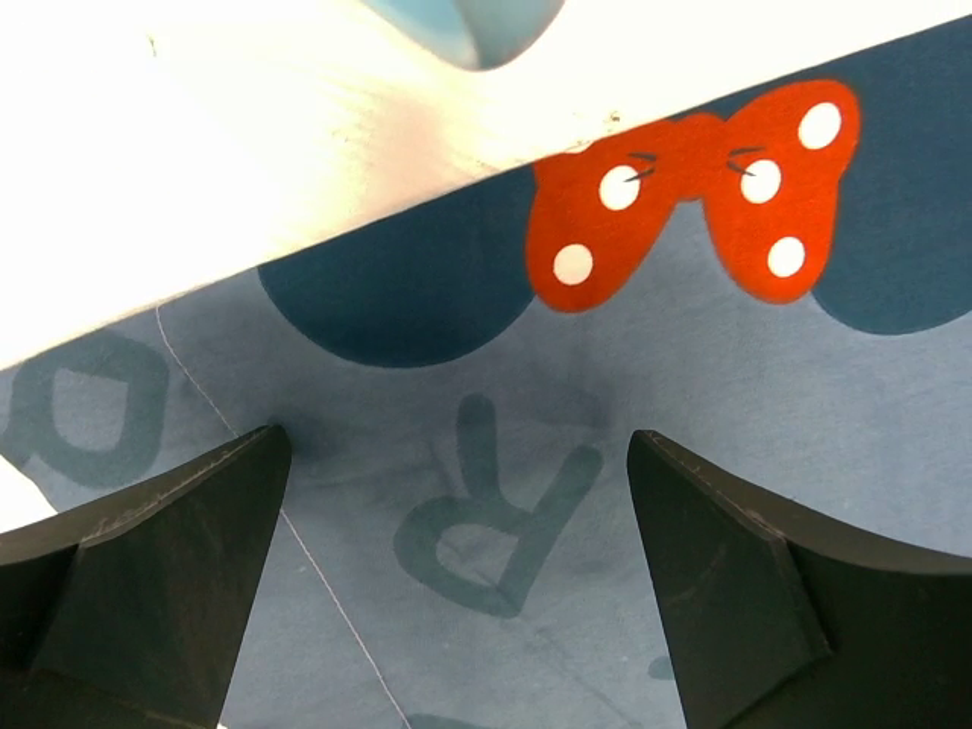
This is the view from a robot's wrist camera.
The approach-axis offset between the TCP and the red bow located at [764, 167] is 4.1 centimeters.
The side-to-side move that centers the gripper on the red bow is 7.1 centimeters right.
